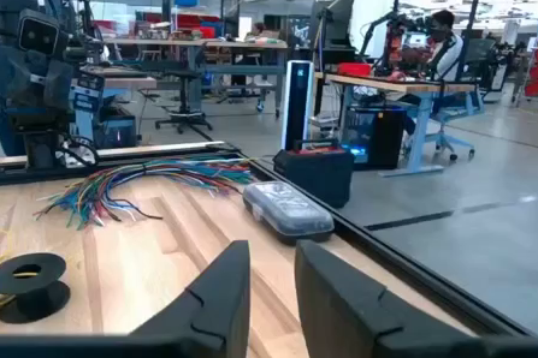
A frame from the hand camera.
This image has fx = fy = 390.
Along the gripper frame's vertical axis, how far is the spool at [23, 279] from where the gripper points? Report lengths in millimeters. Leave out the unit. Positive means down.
140

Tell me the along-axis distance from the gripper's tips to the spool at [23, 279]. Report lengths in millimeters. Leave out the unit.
208

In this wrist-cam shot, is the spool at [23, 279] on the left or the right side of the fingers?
left

